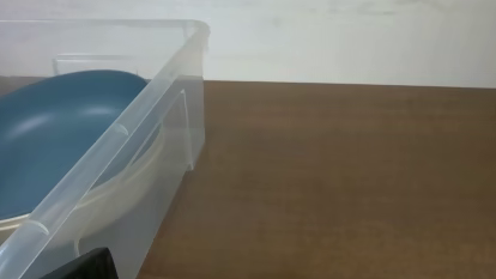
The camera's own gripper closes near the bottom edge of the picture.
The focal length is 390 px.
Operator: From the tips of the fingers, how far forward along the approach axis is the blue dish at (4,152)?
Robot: 25.6 cm.
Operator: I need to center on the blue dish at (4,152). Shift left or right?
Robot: Left.
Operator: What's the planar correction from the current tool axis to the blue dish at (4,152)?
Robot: Left by 29.2 cm, down by 10.7 cm.
